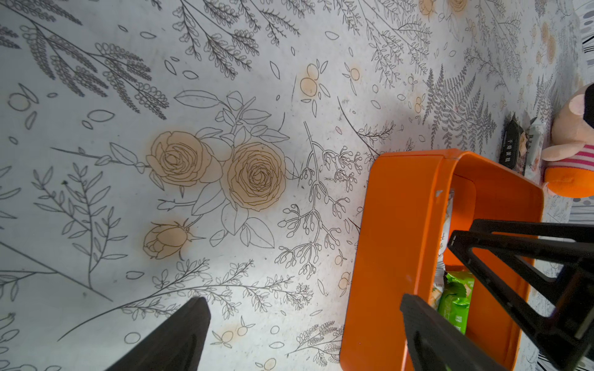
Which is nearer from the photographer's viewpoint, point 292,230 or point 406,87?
point 292,230

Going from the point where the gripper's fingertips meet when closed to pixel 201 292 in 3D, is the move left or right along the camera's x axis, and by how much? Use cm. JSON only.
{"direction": "left", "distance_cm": 5.6}

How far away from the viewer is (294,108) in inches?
5.39

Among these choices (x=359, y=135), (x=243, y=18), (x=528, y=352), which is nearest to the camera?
(x=243, y=18)

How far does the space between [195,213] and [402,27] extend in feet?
0.694

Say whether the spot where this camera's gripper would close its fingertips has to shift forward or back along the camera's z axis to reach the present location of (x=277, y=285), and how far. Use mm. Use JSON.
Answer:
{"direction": "forward", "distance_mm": 47}

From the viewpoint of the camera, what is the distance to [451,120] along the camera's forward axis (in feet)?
0.741

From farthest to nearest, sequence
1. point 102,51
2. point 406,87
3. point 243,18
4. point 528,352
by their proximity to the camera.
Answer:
point 528,352 > point 406,87 > point 243,18 > point 102,51

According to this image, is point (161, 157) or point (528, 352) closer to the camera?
point (161, 157)

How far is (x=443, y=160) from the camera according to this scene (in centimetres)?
12.8

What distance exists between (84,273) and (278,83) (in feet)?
0.439

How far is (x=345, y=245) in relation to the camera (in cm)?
16.9

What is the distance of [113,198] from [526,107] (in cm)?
50.3

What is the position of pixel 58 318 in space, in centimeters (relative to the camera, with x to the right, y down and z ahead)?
(-10.7, 5.5, 9.2)

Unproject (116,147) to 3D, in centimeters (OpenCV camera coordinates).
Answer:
(-8.5, -1.7, 9.6)

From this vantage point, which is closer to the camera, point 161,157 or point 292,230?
point 161,157

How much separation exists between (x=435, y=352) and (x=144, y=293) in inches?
5.16

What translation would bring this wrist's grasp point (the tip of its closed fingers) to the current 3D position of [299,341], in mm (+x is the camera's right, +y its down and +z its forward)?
(0, 58, 60)

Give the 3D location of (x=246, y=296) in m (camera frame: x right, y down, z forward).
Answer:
(-0.034, 0.066, 0.133)

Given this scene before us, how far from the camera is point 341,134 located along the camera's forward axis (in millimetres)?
157

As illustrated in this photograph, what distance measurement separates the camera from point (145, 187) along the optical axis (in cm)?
10.3

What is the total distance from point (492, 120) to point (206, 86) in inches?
13.50

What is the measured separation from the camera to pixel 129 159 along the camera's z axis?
99mm

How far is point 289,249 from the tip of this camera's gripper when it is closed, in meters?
0.051

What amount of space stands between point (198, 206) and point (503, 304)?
0.674 ft

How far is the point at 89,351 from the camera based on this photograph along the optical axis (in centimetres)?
9.8

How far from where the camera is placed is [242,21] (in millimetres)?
117
